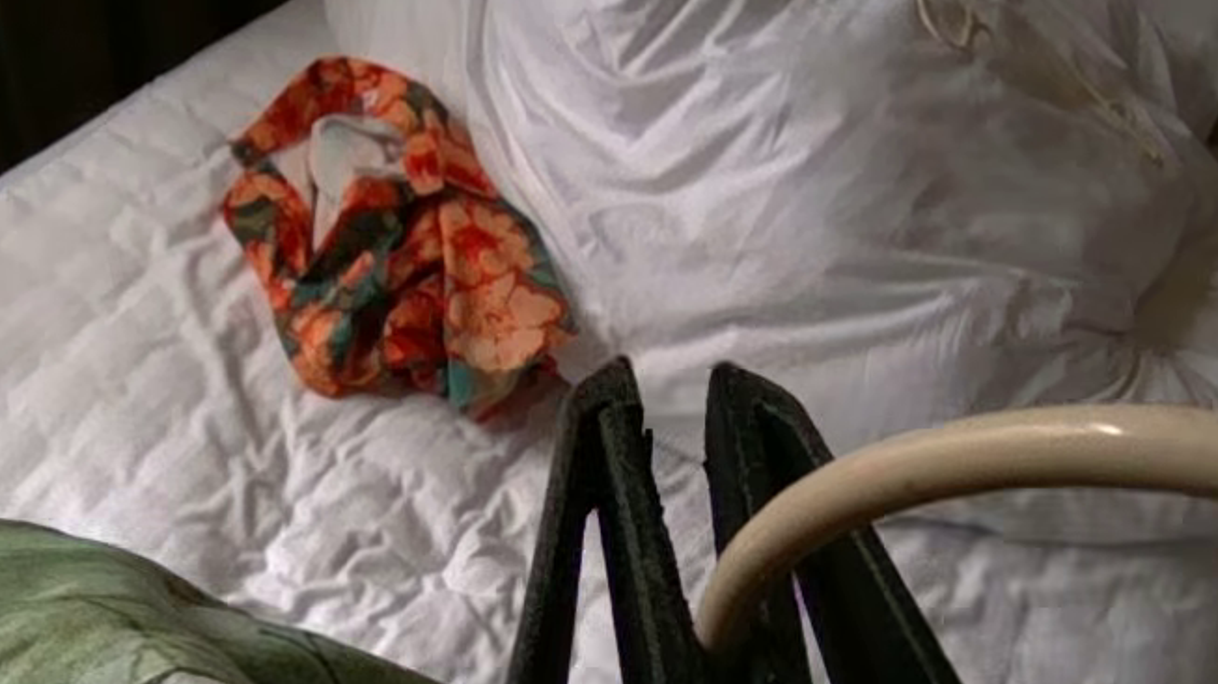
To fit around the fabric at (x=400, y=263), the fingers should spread 22.8cm.
